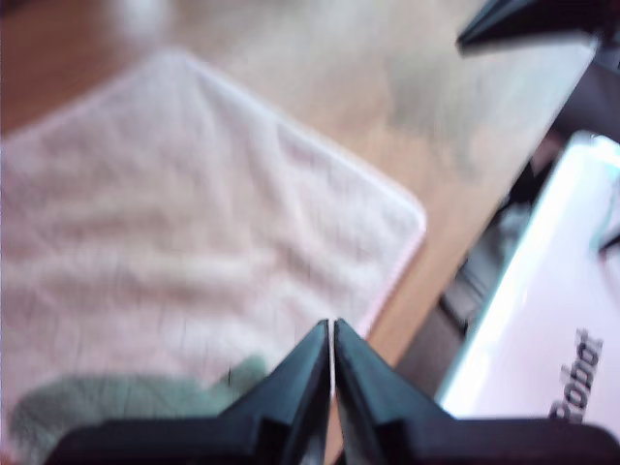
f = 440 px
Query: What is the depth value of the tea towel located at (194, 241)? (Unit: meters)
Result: 0.282 meters.
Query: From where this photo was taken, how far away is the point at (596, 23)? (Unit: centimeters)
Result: 26.3 centimeters.
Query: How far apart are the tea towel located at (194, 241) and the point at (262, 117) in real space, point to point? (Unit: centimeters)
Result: 13.5 centimeters.
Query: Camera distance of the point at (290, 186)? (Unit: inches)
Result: 12.9 inches.
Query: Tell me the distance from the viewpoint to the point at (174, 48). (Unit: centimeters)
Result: 38.7 centimeters.
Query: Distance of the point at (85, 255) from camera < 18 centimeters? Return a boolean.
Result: False
